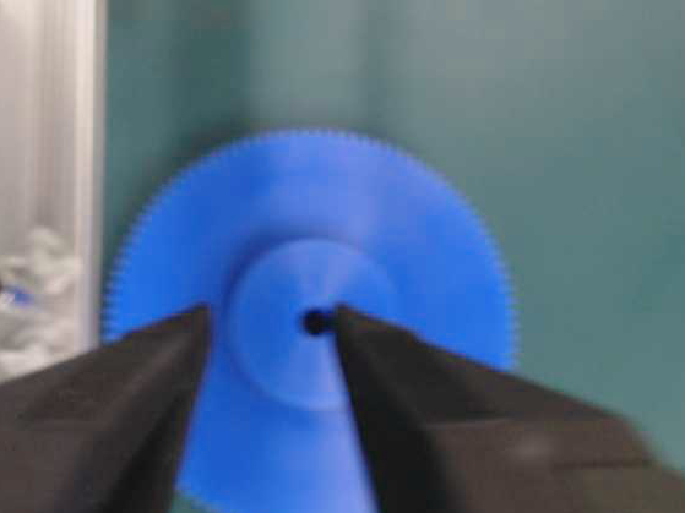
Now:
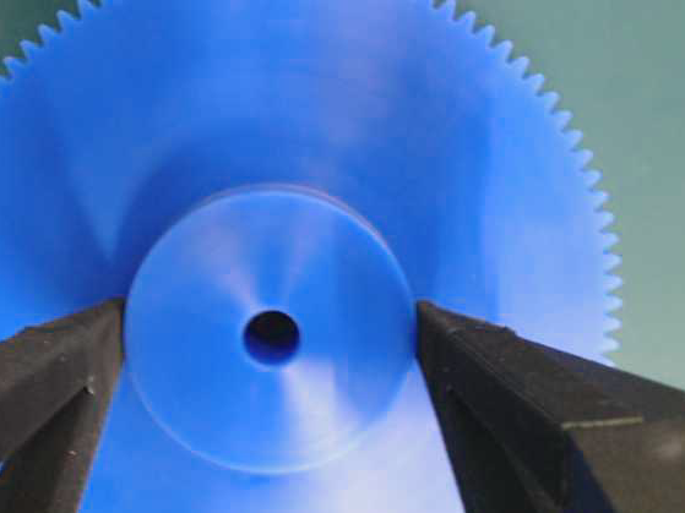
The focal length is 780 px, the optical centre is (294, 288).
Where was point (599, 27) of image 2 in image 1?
[491, 182]
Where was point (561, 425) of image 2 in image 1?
on the gripper
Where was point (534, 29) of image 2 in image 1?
[455, 183]
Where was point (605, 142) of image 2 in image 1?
[503, 243]
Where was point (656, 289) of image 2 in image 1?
[545, 329]
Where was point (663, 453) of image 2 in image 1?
on the gripper
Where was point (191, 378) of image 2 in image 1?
[271, 349]
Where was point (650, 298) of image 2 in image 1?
[542, 334]
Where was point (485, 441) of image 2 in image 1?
on the gripper
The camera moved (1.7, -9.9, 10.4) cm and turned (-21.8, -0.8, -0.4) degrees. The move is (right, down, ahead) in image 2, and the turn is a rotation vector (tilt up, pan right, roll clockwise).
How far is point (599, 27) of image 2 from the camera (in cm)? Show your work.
In image 1: (491, 182)
Lens distortion: small
With the camera's turn undone = (491, 182) rotated by (21.8, 0.8, 0.4) degrees = (533, -153)
Disparity in y = -153 − 27 = -180 px
Pixels from centre = -153 − 288 = -441 px
Depth = (focal length × move down − pixels from centre × move ahead) ÷ disparity = (780 × (-9.9) − (-441) × 10.4) ÷ (-180) = (-7722 − (-4586.4)) ÷ (-180) = -3135.6 ÷ (-180) = 17.4 cm
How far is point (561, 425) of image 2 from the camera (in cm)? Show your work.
In image 1: it moves with the camera, so can't triangulate
Depth ≈ 9.5 cm
